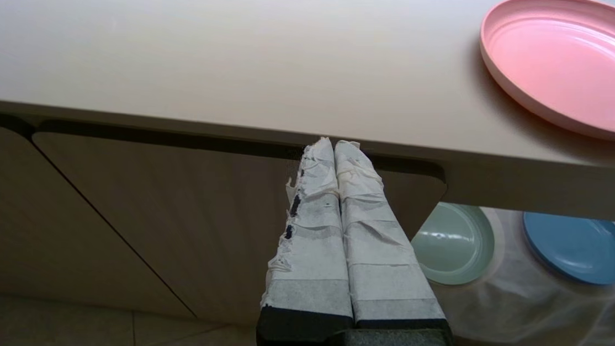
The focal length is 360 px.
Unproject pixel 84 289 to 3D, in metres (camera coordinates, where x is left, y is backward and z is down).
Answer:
(0.562, -0.894, 0.295)

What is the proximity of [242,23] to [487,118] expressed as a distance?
0.841ft

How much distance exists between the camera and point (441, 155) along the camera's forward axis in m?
0.297

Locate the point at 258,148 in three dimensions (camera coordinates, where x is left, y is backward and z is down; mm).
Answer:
(44, -322, -22)

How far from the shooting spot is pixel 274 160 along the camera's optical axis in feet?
1.063

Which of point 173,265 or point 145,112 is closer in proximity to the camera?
point 145,112

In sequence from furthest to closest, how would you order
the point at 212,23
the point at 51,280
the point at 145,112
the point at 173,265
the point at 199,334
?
the point at 199,334 > the point at 51,280 > the point at 173,265 > the point at 212,23 > the point at 145,112

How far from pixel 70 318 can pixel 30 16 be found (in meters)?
0.992

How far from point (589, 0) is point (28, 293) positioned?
4.505ft

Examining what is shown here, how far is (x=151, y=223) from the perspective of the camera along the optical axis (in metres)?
0.485

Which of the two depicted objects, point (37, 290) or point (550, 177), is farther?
point (37, 290)

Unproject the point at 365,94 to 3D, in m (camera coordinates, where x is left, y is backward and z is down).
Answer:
(-0.052, -0.324, -0.071)

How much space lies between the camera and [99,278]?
781 millimetres

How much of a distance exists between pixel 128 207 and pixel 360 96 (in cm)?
32.2

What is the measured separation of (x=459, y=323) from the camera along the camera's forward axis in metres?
0.710

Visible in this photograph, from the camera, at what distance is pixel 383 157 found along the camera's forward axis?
0.314 metres

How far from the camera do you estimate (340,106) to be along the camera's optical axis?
0.314 meters

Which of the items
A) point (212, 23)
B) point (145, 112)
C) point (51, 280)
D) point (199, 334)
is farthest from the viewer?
point (199, 334)

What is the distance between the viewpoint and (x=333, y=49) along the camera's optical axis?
14.03 inches

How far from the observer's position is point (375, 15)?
392mm

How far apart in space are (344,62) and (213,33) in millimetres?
136

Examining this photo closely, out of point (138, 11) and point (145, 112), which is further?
point (138, 11)

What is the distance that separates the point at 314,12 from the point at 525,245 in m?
0.591
